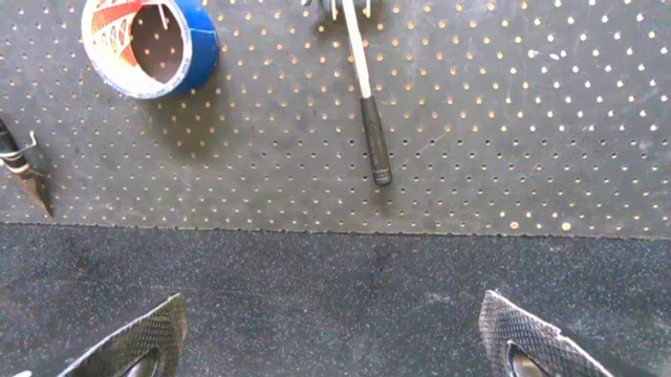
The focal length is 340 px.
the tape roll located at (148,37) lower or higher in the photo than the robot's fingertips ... higher
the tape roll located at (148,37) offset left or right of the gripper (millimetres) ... left 176
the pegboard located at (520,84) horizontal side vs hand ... right
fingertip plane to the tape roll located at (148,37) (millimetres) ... 268
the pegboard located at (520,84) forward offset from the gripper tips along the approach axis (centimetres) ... 24
